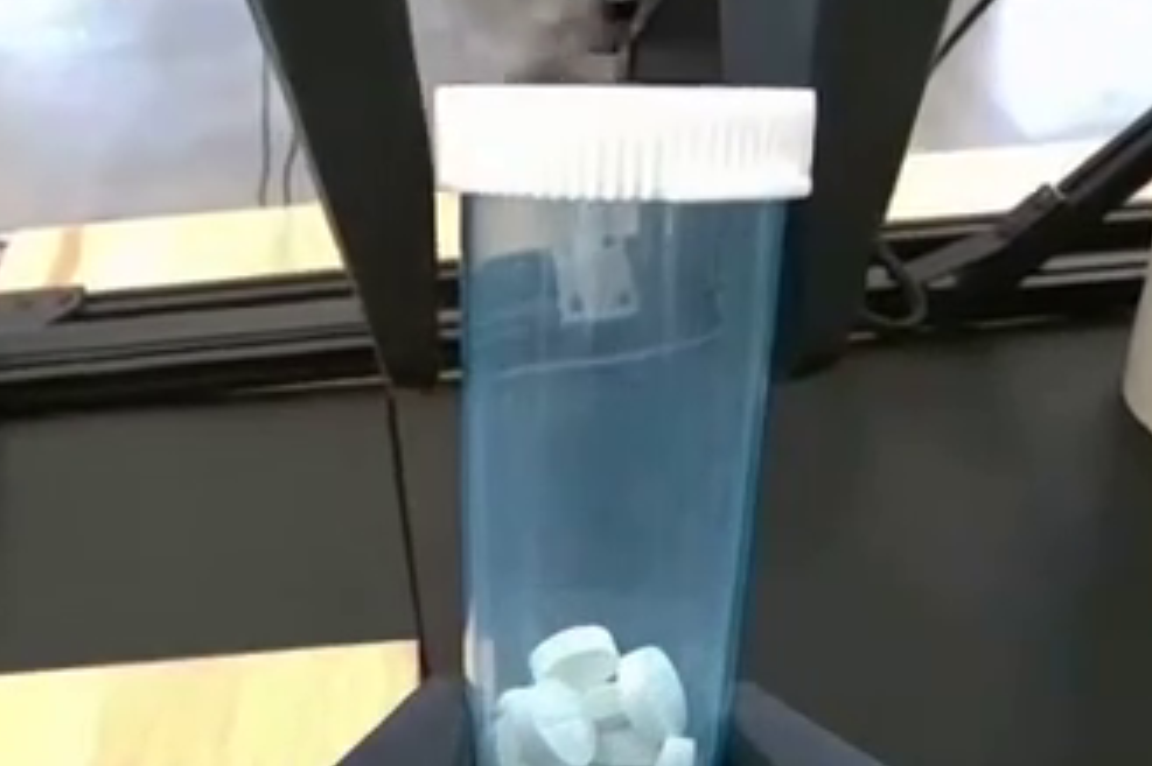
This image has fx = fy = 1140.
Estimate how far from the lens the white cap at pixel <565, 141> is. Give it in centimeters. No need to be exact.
~8 cm.

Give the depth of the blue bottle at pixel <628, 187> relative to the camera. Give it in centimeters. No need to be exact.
~8 cm.

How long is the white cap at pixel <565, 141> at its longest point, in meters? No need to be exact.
~0.03 m.

